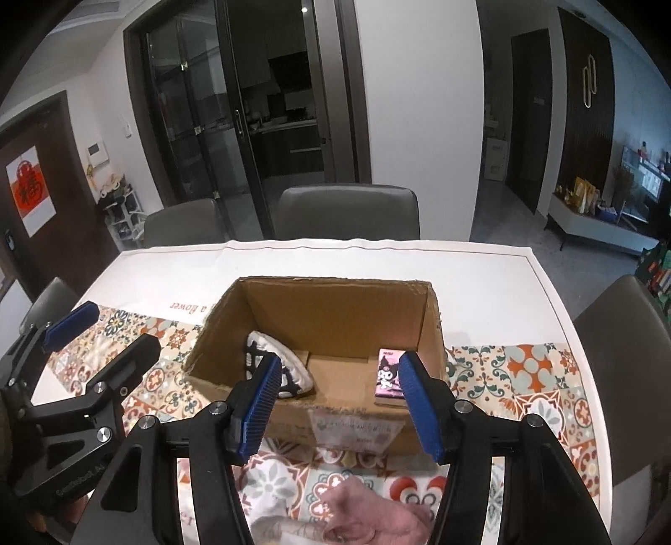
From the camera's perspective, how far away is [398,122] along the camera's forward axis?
1042 millimetres

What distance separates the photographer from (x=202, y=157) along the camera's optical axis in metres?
1.417

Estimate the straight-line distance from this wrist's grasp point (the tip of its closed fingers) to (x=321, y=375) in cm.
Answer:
23.8

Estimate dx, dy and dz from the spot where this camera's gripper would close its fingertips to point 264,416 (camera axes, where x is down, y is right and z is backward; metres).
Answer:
(0.014, -0.031, 0.039)

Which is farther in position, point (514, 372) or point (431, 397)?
point (514, 372)

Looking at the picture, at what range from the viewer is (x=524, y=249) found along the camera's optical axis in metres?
0.521

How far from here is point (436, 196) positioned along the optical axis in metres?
1.278

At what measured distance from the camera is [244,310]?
316 millimetres

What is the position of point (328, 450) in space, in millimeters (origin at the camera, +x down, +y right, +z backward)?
(199, -13, -275)

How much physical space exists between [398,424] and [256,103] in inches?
157.59

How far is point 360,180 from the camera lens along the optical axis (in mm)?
1307

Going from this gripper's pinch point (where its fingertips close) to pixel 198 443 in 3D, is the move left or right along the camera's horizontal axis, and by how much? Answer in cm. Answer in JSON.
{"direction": "left", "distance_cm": 4.3}

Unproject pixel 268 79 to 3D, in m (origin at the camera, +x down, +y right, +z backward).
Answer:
(-2.750, -0.932, -2.462)

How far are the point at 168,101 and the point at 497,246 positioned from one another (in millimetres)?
2021

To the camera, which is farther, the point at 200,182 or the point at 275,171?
the point at 275,171

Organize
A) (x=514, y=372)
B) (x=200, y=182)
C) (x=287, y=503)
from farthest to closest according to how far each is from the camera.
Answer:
1. (x=200, y=182)
2. (x=514, y=372)
3. (x=287, y=503)

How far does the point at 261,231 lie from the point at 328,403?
1.687 metres

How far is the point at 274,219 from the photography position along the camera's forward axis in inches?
88.72

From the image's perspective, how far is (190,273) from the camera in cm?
59.4

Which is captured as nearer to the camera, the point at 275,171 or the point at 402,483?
the point at 402,483

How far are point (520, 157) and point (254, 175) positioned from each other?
291.1 centimetres

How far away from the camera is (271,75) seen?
2419mm

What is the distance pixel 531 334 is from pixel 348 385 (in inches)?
12.72

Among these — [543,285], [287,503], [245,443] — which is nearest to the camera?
[245,443]

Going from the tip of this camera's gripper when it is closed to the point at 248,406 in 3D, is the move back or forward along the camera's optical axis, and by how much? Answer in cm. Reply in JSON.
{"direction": "back", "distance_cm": 4.9}

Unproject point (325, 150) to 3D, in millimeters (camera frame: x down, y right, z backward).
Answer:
(-861, -86, -1449)

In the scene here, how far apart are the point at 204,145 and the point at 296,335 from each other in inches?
64.52
